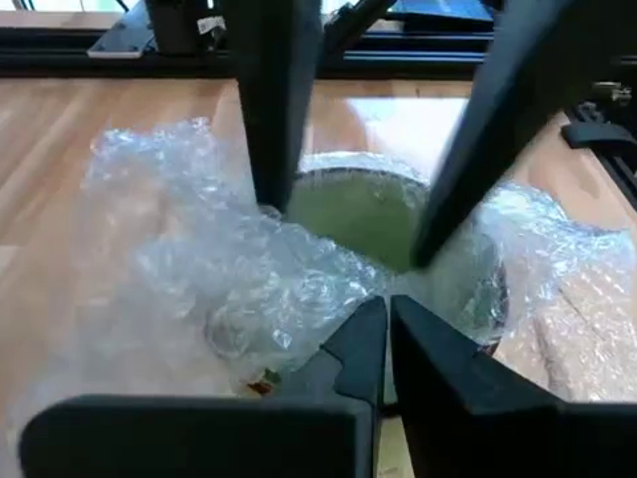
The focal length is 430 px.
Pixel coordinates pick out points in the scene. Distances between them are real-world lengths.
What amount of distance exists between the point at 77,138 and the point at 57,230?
109 mm

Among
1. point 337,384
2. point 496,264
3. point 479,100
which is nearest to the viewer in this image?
point 337,384

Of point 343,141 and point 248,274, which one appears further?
point 343,141

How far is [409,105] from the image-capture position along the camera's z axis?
0.394m

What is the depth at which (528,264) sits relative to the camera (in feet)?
0.448

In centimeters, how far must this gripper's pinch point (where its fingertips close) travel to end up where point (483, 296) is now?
3.8

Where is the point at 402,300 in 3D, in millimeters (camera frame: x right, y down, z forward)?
(19, 14, 97)

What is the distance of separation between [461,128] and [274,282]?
68 millimetres

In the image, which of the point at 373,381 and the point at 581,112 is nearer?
the point at 373,381

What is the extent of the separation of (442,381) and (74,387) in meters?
0.209

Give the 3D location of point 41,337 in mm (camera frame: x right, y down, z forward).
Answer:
(-146, 52, 236)

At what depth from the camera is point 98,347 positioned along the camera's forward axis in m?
0.226

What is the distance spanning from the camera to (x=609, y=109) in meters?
0.423

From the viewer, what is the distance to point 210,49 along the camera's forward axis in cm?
43.8

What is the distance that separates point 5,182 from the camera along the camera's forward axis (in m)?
0.326

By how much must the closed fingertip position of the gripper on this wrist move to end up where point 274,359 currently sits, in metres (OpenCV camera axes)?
(-0.030, 0.013, 0.011)

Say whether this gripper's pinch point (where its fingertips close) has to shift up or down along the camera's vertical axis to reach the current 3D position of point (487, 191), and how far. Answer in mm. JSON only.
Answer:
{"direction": "up", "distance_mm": 32}

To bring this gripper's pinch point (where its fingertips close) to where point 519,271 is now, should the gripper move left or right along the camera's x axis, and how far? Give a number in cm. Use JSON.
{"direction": "right", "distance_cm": 4.7}

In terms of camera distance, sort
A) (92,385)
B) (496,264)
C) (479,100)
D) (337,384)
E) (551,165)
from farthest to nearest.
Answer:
(551,165)
(92,385)
(496,264)
(479,100)
(337,384)

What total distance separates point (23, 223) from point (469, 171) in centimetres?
30.2

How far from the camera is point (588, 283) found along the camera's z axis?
0.246 meters

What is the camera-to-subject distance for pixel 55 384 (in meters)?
0.216

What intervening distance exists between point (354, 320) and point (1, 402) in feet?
0.693

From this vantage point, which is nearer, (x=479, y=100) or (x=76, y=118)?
(x=479, y=100)

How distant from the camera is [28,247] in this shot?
0.281 meters

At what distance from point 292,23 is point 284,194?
0.135ft

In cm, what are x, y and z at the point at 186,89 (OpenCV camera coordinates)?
(-12.4, -14.1, 41.6)
